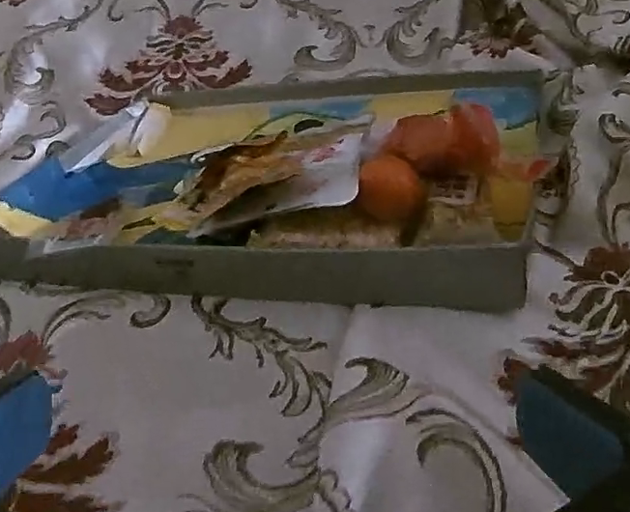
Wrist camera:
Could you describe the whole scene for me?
A shallow grey box with a colourful lining sits on a pale fabric covered in ornate patterns. Inside it are a round orange item, something reddish in clear plastic and several packets or wrappers. Two blue gripper fingers show at the lower left and lower right edges.
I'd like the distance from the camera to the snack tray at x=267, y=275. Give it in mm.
370 mm.
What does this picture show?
A gripper's view of a shallow open box holding a round orange item and assorted packets on a patterned cloth.
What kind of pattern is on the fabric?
Scrolling leaves and dark red flowers
